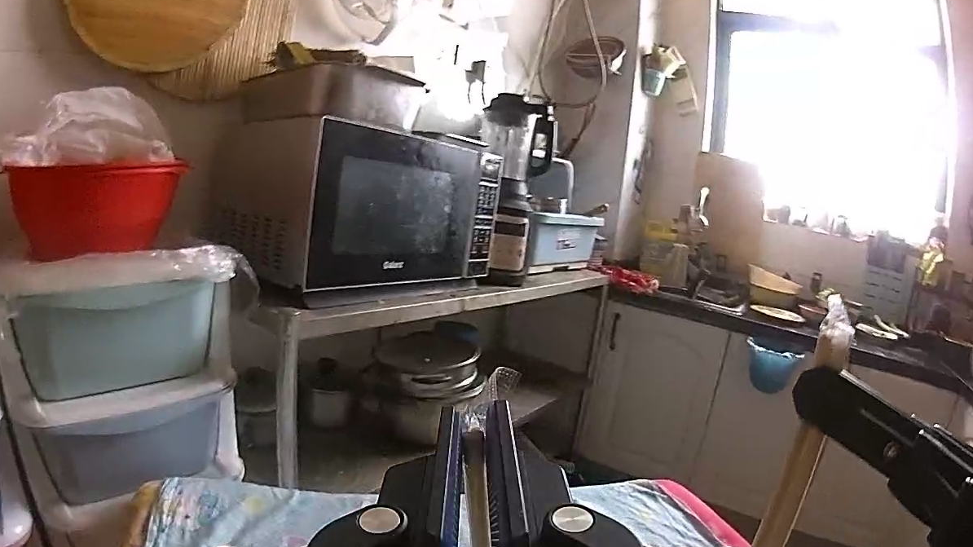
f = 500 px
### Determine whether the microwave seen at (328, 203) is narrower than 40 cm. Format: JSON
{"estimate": true}

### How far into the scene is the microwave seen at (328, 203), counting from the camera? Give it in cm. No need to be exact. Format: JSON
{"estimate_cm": 70}

